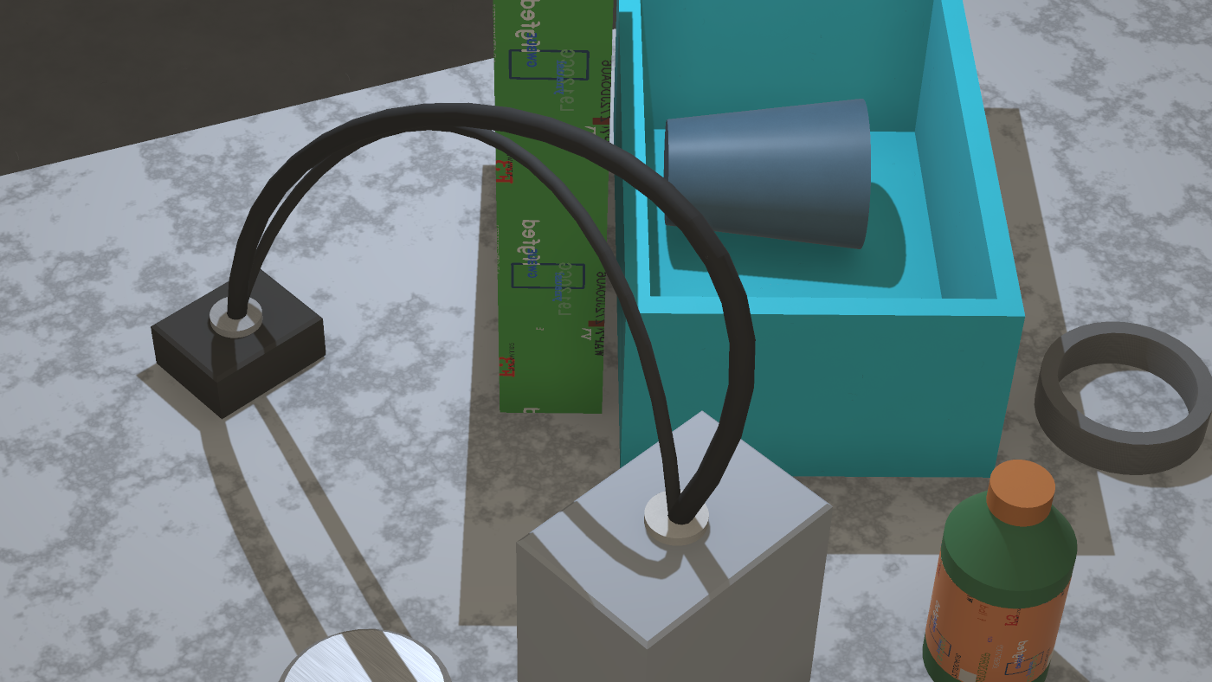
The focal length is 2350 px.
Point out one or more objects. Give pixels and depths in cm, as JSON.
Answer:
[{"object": "bottle", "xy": [1001, 582], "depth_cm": 108.8}]

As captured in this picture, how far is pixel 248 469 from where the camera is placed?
1253 mm

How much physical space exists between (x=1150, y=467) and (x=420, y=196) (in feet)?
1.508

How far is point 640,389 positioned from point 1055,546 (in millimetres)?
236

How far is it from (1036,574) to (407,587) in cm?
32.1

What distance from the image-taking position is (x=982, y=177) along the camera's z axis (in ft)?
4.108

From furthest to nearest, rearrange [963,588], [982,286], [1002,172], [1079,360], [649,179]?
[1002,172], [1079,360], [982,286], [963,588], [649,179]

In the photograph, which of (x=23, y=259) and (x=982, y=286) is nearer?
(x=982, y=286)

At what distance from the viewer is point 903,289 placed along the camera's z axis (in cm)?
136.0

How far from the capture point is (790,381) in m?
1.207

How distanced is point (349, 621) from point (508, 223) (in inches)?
8.51

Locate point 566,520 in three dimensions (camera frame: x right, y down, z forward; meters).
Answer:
(-0.018, 0.080, 1.044)

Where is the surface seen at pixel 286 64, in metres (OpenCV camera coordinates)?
(-0.350, -0.303, 2.577)

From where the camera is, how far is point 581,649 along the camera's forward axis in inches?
41.02

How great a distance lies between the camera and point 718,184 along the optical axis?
1.331 metres

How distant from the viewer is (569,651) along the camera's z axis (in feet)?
3.450

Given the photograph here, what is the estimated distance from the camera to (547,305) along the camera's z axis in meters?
1.230

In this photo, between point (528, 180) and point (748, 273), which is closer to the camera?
point (528, 180)
